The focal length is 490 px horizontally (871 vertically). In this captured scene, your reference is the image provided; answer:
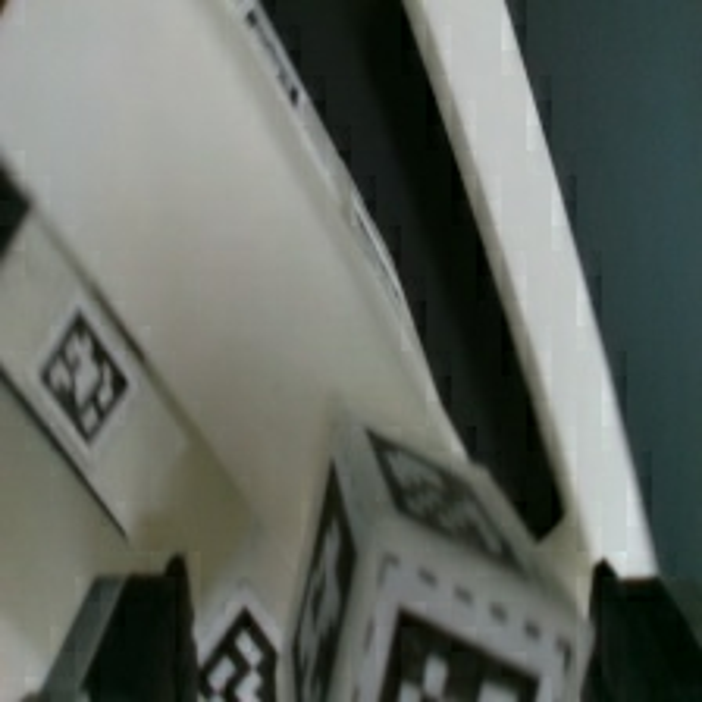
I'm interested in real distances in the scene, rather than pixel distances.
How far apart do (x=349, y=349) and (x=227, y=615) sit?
1.57 inches

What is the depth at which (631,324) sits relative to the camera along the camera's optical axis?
0.206m

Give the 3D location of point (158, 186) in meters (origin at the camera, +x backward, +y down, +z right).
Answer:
(-0.082, -0.015, -0.033)

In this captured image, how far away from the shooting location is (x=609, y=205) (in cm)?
19.4

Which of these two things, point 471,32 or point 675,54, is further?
point 675,54

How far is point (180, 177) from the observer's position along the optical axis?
0.269ft

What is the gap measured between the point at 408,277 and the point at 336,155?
0.127ft

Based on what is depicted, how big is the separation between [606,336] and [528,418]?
3.8 centimetres

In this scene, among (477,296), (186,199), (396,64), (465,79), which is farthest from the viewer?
(477,296)

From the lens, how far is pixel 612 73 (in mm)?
183

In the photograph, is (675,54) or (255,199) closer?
(255,199)

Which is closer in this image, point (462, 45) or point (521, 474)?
point (462, 45)

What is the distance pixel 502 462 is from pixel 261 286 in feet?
0.496

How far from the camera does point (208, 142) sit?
0.081 metres

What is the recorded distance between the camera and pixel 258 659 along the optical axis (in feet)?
0.335

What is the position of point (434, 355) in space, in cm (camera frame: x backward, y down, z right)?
(-19.8, 0.2, 3.1)

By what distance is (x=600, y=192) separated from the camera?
0.193 m

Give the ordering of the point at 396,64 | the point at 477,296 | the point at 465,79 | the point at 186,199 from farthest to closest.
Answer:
1. the point at 477,296
2. the point at 396,64
3. the point at 465,79
4. the point at 186,199

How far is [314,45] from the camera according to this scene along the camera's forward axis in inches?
6.65

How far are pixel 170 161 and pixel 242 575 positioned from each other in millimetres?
47

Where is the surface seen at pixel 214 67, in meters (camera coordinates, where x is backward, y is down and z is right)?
(-0.079, -0.025, -0.022)

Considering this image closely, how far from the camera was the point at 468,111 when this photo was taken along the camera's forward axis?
0.131m
